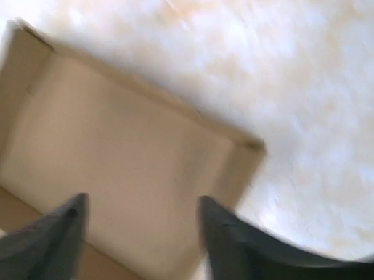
Does the tray seen at 111,155 appear on the left or right relative to the tool tip?
=> Left.
i need the depth for the tray seen at 111,155
Use inches.
=> 12.4 inches.
